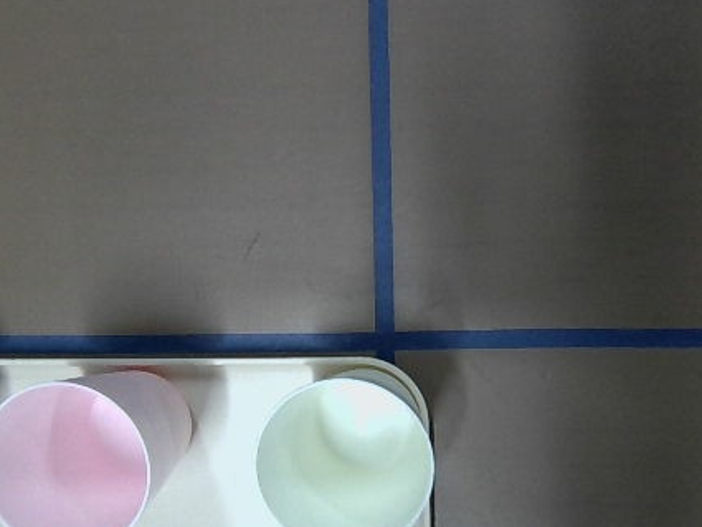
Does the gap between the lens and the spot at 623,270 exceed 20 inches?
No
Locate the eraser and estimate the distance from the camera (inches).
I can't find the eraser in this picture.
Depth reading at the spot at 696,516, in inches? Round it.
Approx. 15 inches
